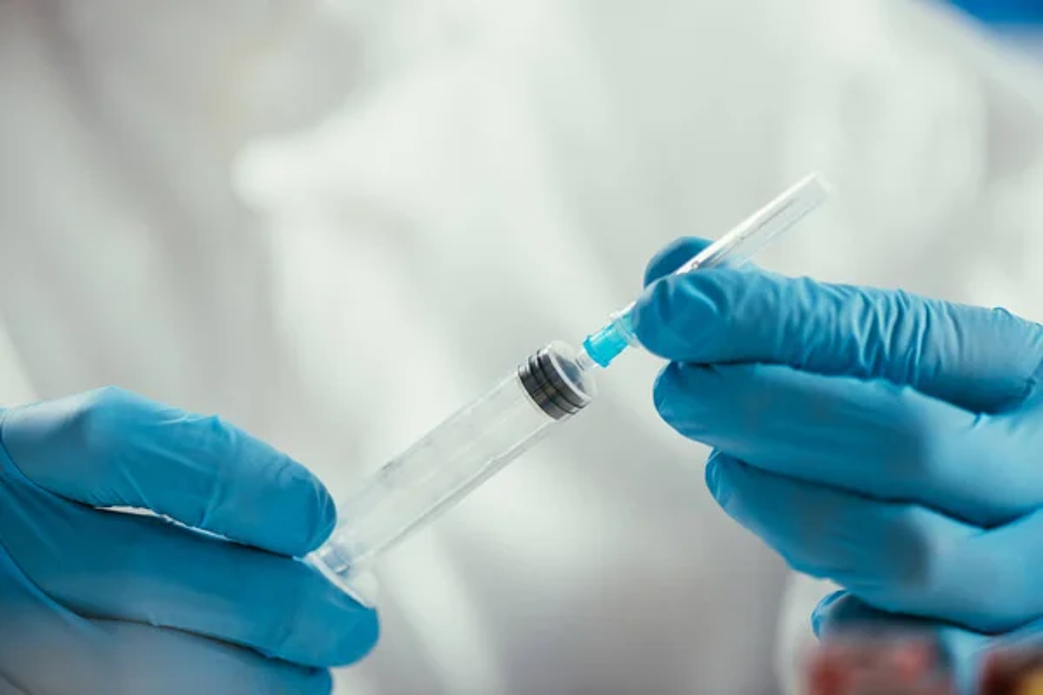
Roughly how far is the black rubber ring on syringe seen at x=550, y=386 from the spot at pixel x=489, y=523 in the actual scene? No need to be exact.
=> 8 centimetres.
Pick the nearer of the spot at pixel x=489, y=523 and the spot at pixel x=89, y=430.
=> The spot at pixel x=89, y=430.
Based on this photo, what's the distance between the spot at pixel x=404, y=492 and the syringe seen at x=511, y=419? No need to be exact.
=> 3 centimetres.
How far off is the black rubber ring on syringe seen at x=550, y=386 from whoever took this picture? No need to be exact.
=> 31 centimetres.
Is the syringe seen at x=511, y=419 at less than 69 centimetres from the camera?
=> Yep.
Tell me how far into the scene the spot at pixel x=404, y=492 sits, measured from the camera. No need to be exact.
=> 32 centimetres.
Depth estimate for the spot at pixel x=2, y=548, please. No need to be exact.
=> 32 centimetres.
